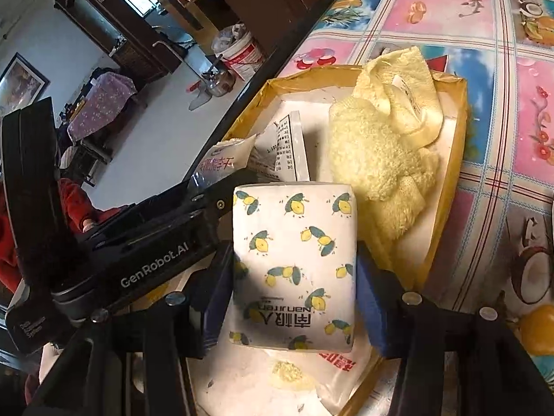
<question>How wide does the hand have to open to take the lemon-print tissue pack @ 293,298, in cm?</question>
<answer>4.8 centimetres</answer>
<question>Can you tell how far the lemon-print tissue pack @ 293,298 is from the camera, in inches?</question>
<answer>3.9 inches</answer>
